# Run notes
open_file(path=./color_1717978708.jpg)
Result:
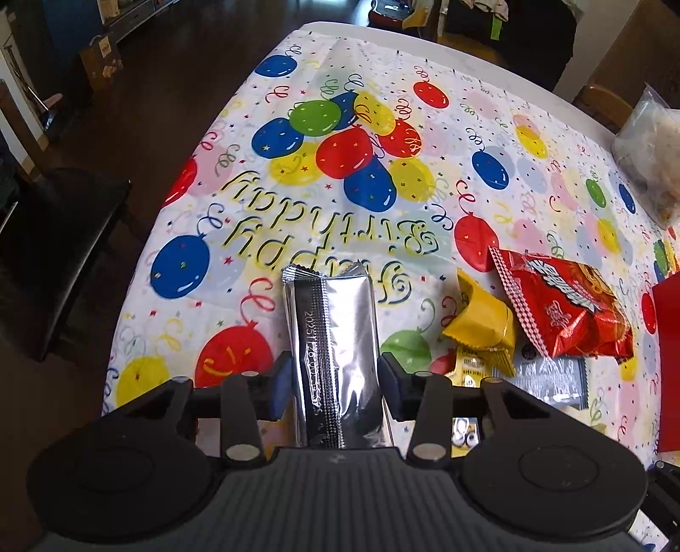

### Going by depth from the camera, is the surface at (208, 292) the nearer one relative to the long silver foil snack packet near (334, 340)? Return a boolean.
false

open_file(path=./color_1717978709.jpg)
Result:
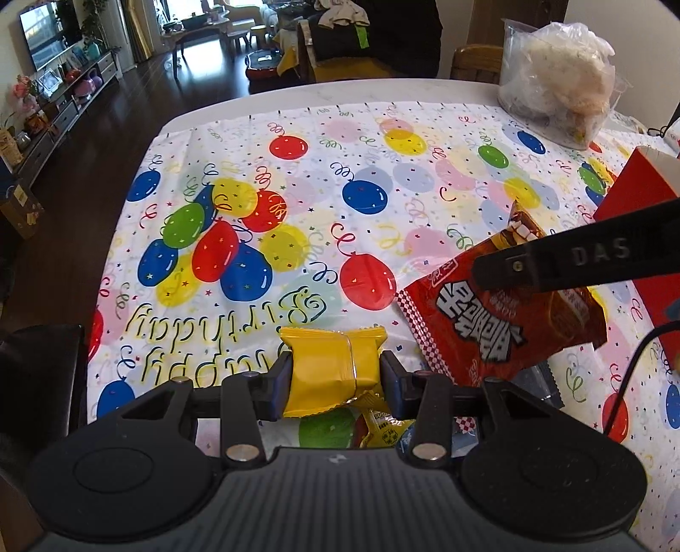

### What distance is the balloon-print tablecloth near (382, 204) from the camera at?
10.7 in

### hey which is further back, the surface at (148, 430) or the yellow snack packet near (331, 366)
the yellow snack packet near (331, 366)

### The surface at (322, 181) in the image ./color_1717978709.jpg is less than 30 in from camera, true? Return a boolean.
true

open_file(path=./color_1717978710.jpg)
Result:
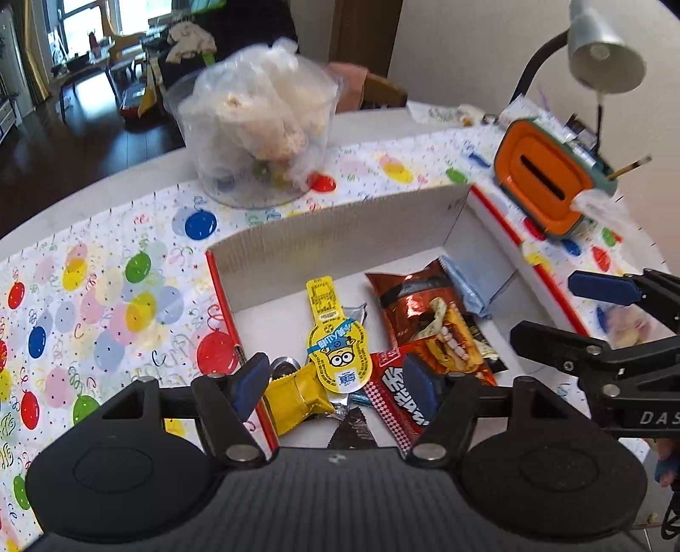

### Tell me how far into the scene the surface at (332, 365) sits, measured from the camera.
10.3 in

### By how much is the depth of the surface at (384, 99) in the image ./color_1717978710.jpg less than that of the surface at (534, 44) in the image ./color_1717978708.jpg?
16.4 in

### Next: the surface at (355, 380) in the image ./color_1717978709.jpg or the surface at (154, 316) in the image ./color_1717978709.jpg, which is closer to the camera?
the surface at (355, 380) in the image ./color_1717978709.jpg

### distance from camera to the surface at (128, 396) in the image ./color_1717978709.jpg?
7.0 in

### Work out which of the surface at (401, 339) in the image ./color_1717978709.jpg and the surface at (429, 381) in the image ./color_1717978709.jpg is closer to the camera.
the surface at (429, 381) in the image ./color_1717978709.jpg

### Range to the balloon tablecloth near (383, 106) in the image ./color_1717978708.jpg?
10.5 in

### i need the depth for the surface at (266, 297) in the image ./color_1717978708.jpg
7.3 in

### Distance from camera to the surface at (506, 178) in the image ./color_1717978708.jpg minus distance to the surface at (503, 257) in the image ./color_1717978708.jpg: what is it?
1.7 in

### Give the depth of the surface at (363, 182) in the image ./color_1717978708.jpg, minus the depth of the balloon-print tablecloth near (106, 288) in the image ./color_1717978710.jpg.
-3.7 in

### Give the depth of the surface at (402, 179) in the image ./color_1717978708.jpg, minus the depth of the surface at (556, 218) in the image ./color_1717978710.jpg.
-6.8 in

